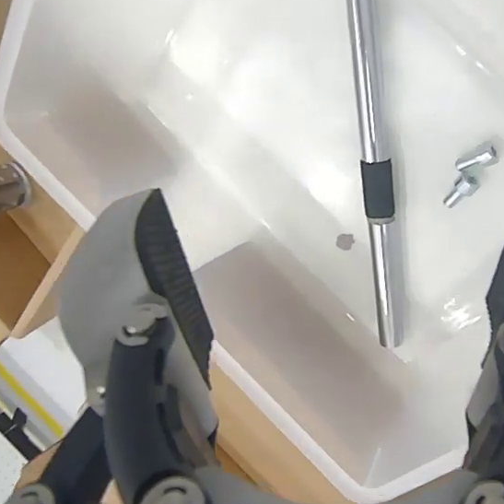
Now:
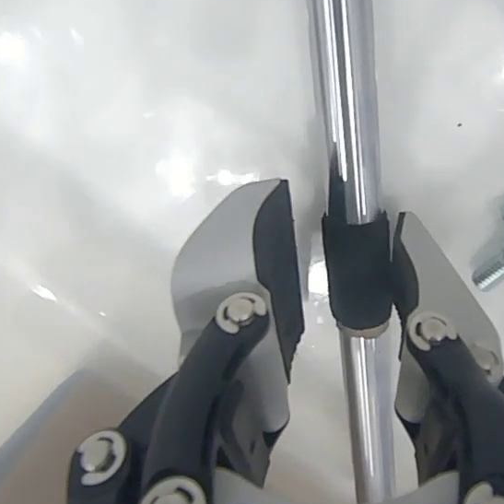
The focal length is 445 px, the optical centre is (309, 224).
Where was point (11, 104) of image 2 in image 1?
[219, 101]
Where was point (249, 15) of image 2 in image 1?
[323, 60]
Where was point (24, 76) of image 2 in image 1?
[225, 88]
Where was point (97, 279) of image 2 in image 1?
[247, 190]
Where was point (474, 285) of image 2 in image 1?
[442, 206]
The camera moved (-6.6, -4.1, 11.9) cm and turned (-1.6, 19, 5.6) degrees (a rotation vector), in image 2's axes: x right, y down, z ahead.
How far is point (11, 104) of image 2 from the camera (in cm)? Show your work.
Same point in image 1: (219, 101)
Lens distortion: too large to triangulate
Estimated depth ≈ 12.7 cm
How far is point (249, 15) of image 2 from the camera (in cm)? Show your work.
Same point in image 1: (323, 60)
Lens distortion: small
Corrected for the turn = (323, 60) rotated by (1.6, -19, -5.6) degrees = (152, 43)
Parallax in x = 152 − 249 = -97 px
Pixels from centre = 152 − 309 = -157 px
Depth = (focal length × move right − pixels from centre × move ahead) / parallax = (445 × (-6.6) − (-157) × 11.9) / (-97) = (-2937 − (-1868.3)) / (-97) = -1068.7 / (-97) = 11.0 cm
